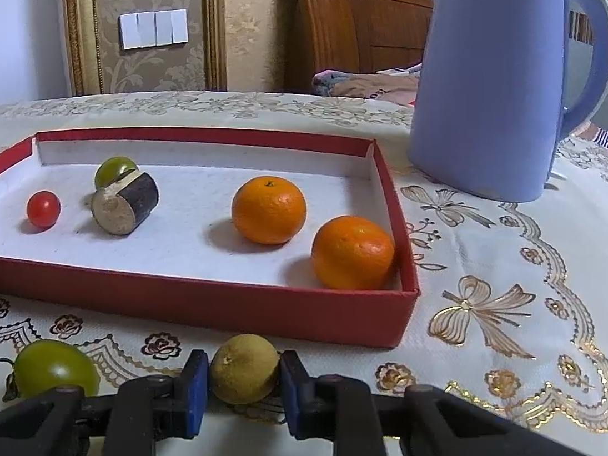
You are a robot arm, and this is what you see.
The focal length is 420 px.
To place the green fruit located at (x=115, y=166) at the blue kettle, which direction across the image would it travel, left or right?
Answer:
Right.
Using the yellow-green round fruit located at (x=244, y=369) as the anchor, which vertical direction in the image is the blue kettle? Answer up or down.
Answer:
Up.
I need to know whether the orange located at (x=269, y=209) is narrow enough for fingers that open to 0.03 m. Is it? Write 1 for yes and 0 for no.
Answer:
0
Taking the yellow-green round fruit located at (x=244, y=369) as the fixed target, in which direction, right or left, must the blue kettle travel within the frame?
Answer:
Left.
If the green fruit located at (x=115, y=166) were slid to the yellow-green round fruit located at (x=244, y=369), which way would it move in the image, down or up?
Answer:
Down.
Which direction in the image, down or up, should the orange located at (x=269, y=209) be moved toward the blue kettle?
Answer:
Up.
Does the orange located at (x=269, y=209) appear to the left or to the right of the green fruit located at (x=115, y=166) in the frame?
Answer:
Right.
